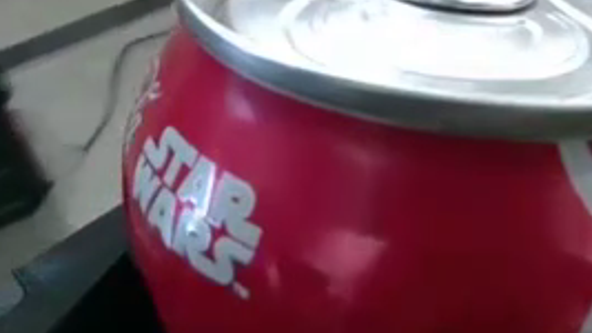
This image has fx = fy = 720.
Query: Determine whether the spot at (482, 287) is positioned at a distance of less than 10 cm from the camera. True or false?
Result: true
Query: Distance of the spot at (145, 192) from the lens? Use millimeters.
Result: 75 mm
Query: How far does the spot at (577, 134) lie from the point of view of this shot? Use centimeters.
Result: 6.1 cm
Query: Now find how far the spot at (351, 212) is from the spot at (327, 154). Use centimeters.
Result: 0.5 cm
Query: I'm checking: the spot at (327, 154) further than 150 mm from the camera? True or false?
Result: false
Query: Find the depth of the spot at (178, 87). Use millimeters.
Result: 75 mm
